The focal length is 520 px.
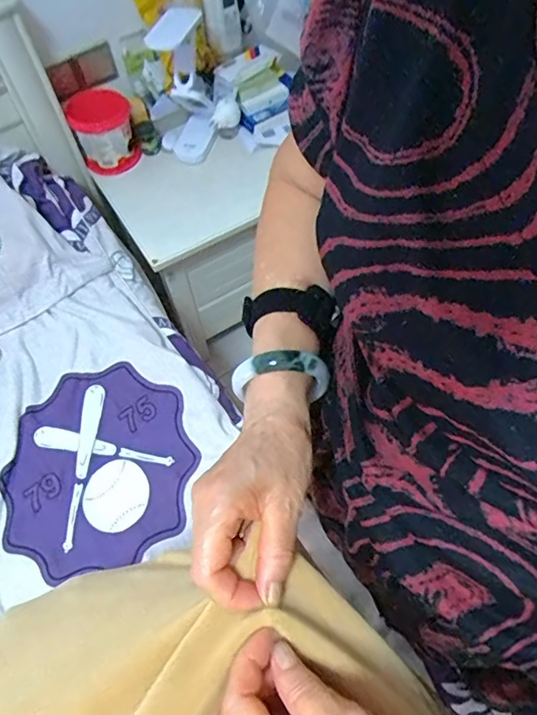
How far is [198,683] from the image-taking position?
27.3 centimetres

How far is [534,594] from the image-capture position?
0.275 m

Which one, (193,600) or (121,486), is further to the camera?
(121,486)

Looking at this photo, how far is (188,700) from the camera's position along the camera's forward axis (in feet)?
0.880

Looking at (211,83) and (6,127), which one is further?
(211,83)

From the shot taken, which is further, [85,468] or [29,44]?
[29,44]

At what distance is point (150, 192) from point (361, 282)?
41.57 inches

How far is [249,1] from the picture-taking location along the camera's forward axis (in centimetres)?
119.4

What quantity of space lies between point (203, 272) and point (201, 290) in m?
0.063

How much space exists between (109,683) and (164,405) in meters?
0.608

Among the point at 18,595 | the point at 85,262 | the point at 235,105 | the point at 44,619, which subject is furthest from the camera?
the point at 235,105

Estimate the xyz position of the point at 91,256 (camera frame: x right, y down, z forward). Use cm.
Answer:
(-35.2, -20.0, 102.9)

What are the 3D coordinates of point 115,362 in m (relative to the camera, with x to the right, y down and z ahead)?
(-0.271, 0.008, 0.920)

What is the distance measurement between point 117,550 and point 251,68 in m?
1.110

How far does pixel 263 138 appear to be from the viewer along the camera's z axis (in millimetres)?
1228

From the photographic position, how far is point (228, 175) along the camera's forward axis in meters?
1.201

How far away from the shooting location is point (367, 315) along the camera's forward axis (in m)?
0.265

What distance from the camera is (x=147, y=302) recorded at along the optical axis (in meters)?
0.995

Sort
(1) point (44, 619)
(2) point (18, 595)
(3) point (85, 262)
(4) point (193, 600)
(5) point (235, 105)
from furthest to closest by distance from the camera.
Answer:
(5) point (235, 105)
(3) point (85, 262)
(2) point (18, 595)
(1) point (44, 619)
(4) point (193, 600)

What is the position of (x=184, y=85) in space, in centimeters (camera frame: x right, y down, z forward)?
(-18.4, -59.8, 114.0)

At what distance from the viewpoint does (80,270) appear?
3.266 ft

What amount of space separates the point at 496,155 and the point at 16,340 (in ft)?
3.006

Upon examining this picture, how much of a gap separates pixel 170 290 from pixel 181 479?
0.509 meters
